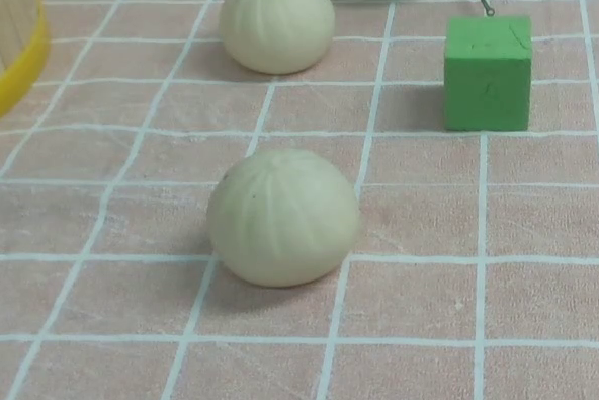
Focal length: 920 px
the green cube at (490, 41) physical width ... 1.4 inches
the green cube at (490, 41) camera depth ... 15.2 inches
